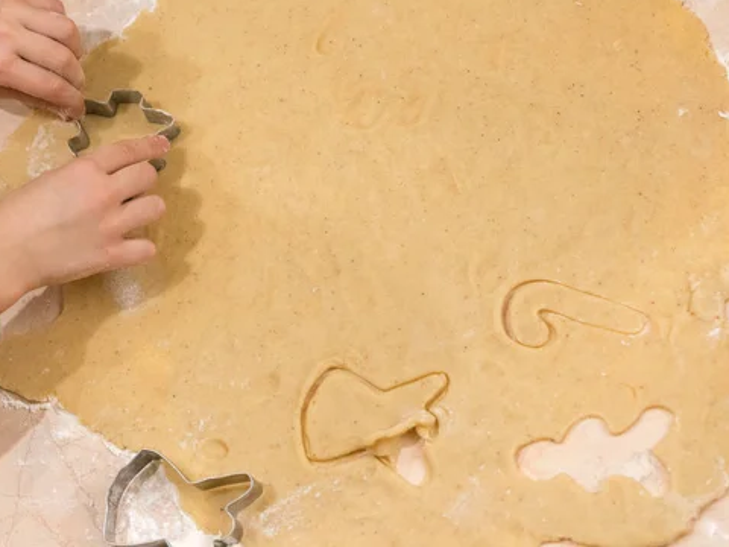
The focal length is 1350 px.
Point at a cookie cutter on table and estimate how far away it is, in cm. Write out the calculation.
Position in the image: (111, 111)
Endpoints: (75, 122), (175, 119)
Size in the image = √((175 − 75)² + (122 − 119)²) = 100 px
True size ≈ 5.8 cm
Depth = focal length × true size / size in the image = 1350 × 5.8 / 100 = 78.3 cm
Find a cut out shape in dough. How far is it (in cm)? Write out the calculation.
Position in the image: (603, 455)
Endpoints: (518, 462), (665, 435)
Size in the image = √((665 − 518)² + (462 − 435)²) = 149 px
True size ≈ 7.9 cm
Depth = focal length × true size / size in the image = 1350 × 7.9 / 149 = 71.6 cm
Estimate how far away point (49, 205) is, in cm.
72.0
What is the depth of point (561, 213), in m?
0.74
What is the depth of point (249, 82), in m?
0.79
